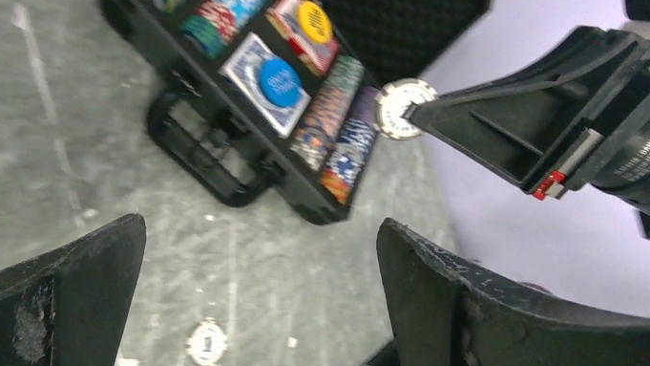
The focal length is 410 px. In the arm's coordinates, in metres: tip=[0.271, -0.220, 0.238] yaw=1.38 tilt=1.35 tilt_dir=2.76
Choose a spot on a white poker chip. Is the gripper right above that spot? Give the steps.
White poker chip: pixel (407, 93)
Where the gripper would land: (69, 281)
Error right in the picture ≈ 0.118 m
Error up in the picture ≈ 0.108 m
Picture right, in the arm's axes = (cos(yaw), sin(yaw)) = (cos(1.38), sin(1.38)) = (0.190, 0.982)
Picture up, in the arm's axes = (-sin(yaw), cos(yaw)) = (-0.982, 0.190)
Move = error right · picture right + error up · picture up = 0.118 · (0.190, 0.982) + 0.108 · (-0.982, 0.190) = (-0.084, 0.136) m
Target = tip + move = (0.271, -0.220) + (-0.084, 0.136) = (0.187, -0.084) m
Length of the move = √((-0.084)² + 0.136²) = 0.160 m
Lined up (within 0.02 m)? 0.160 ≥ 0.02, so no
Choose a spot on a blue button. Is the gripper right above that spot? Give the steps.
Blue button: pixel (278, 75)
Where the gripper would land: (69, 281)
Error right in the picture ≈ 0.130 m
Error up in the picture ≈ 0.201 m
Picture right, in the arm's axes = (cos(yaw), sin(yaw)) = (cos(1.38), sin(1.38)) = (0.190, 0.982)
Picture up, in the arm's axes = (-sin(yaw), cos(yaw)) = (-0.982, 0.190)
Move = error right · picture right + error up · picture up = 0.130 · (0.190, 0.982) + 0.201 · (-0.982, 0.190) = (-0.173, 0.166) m
Target = tip + move = (0.271, -0.220) + (-0.173, 0.166) = (0.098, -0.054) m
Length of the move = √((-0.173)² + 0.166²) = 0.240 m
Lined up (within 0.02 m)? 0.240 ≥ 0.02, so no
